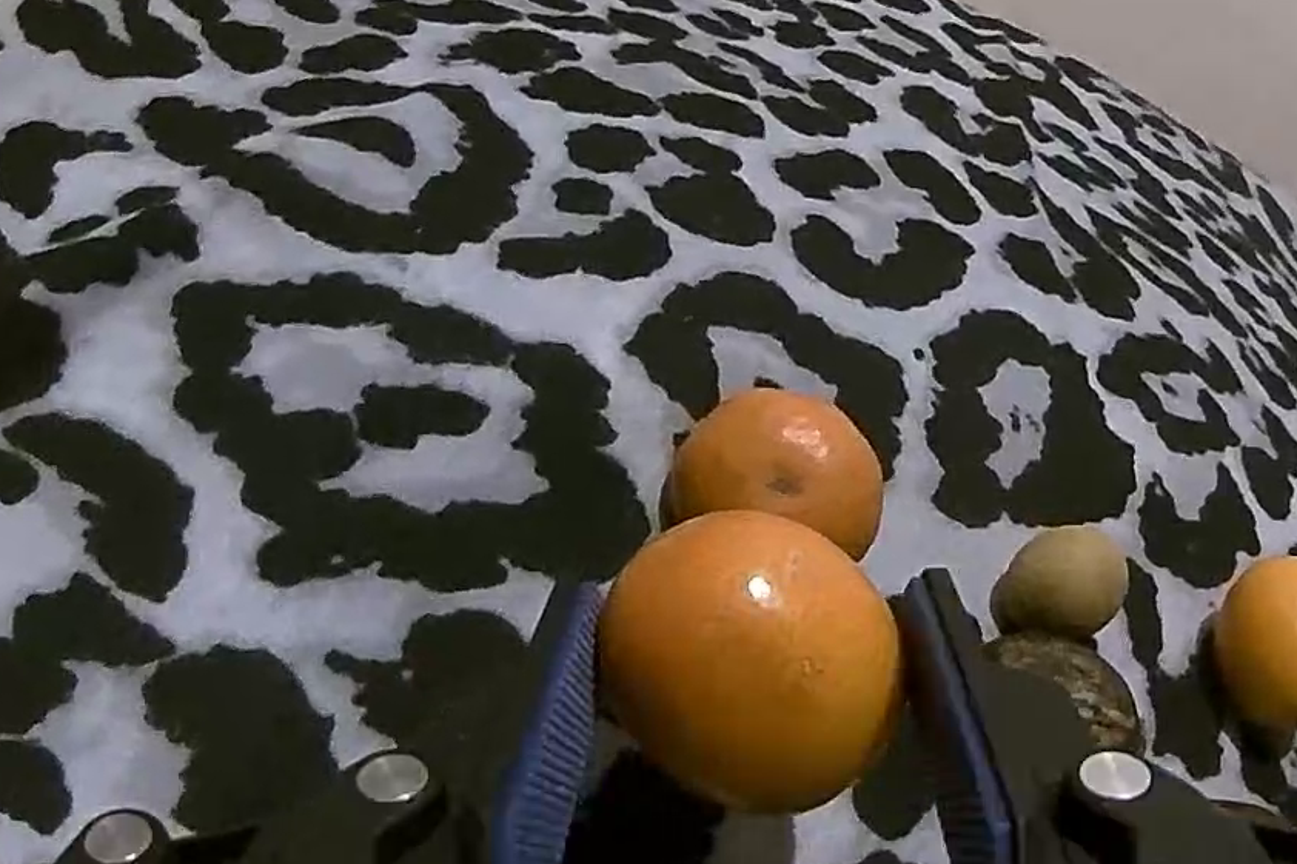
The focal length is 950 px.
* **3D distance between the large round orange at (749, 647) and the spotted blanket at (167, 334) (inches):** 5
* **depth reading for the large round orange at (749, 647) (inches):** 4
